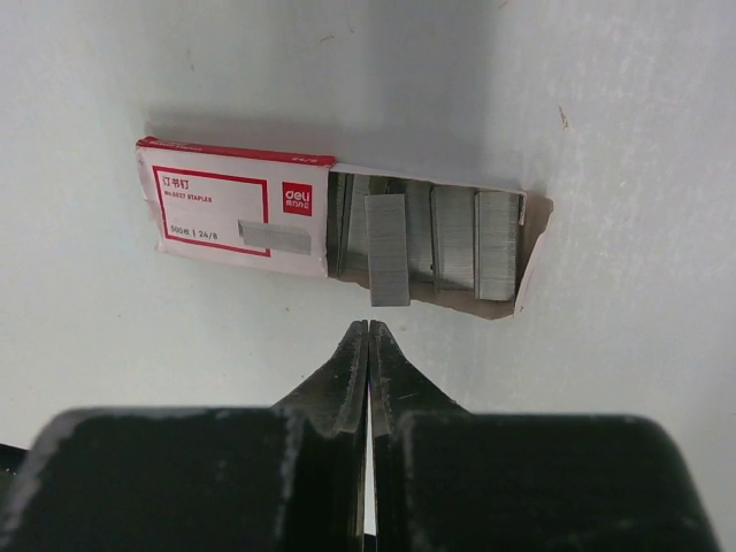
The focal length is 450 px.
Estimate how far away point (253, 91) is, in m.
0.136
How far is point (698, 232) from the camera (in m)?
0.122
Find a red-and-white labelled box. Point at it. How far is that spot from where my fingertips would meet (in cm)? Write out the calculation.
Where the fingertips would meet: at (369, 329), depth ~ 14.9 cm
Red-and-white labelled box: at (231, 206), depth ~ 14.3 cm
Forward = object depth - fingertip depth = 14.3 - 14.9 = -0.6 cm
Right of the fingertips ~ -4.4 cm
Down from the fingertips ~ -4.0 cm
Straight-line distance = sqrt(forward**2 + right**2 + down**2) = sqrt((-0.6)**2 + (-4.4)**2 + (-4.0)**2) = 6.0 cm
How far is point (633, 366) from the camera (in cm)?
14.6
